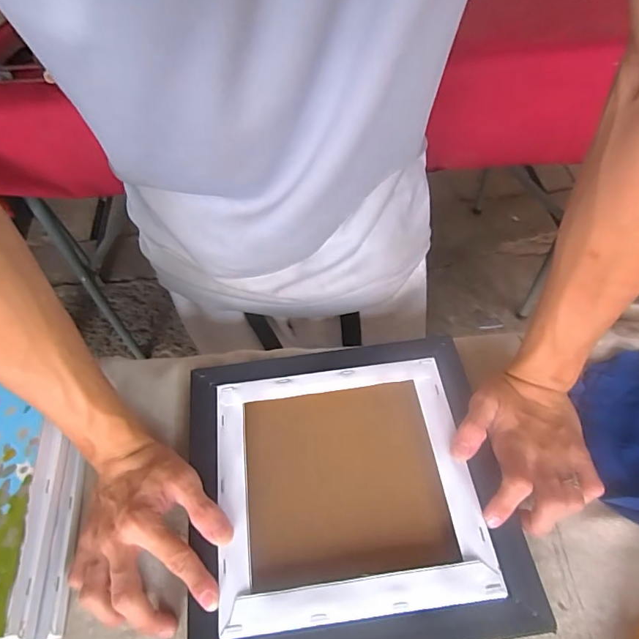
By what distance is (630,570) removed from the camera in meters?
0.320

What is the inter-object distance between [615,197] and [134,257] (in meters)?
1.581

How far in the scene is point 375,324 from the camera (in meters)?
0.533

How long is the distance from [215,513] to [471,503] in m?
0.193

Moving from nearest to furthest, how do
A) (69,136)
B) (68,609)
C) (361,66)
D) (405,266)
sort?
1. (361,66)
2. (68,609)
3. (405,266)
4. (69,136)

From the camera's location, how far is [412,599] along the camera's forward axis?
29.5 centimetres

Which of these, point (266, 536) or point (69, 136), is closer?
point (266, 536)

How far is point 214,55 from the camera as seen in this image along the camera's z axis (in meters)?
0.201

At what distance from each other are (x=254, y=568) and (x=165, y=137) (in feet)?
0.931

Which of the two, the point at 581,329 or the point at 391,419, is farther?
the point at 391,419

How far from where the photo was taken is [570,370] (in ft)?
1.195

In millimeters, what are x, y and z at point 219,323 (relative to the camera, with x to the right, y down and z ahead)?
(-125, 10, 587)

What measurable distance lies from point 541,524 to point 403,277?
285 mm

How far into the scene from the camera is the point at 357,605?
295 millimetres

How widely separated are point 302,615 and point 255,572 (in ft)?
0.148

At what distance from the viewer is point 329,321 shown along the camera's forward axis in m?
0.541

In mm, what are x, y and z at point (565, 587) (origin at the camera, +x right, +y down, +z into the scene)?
(180, 197, 314)

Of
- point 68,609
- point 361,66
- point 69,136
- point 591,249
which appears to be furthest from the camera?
point 69,136

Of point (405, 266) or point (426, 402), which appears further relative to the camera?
point (405, 266)

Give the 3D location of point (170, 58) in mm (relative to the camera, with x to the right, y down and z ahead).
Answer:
(-59, -103, 199)

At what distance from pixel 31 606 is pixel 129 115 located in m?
0.313

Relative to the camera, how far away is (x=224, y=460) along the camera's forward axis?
14.51 inches

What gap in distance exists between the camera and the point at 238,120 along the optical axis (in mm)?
242
